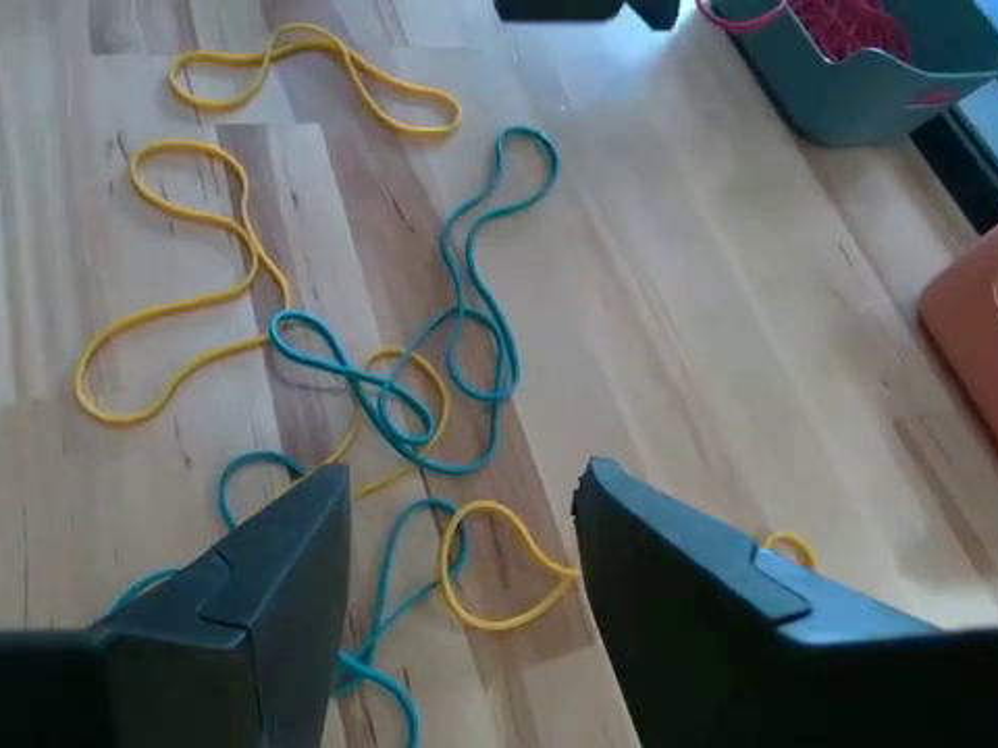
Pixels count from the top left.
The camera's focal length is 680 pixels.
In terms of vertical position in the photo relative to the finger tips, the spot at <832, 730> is further down.
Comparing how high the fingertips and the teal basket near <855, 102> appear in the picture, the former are lower.
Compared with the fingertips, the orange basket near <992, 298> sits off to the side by 245 mm to the right.
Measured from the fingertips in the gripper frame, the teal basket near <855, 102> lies 219 mm to the right, 65 mm up and 276 mm forward.
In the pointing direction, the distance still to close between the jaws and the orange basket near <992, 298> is 190 mm.
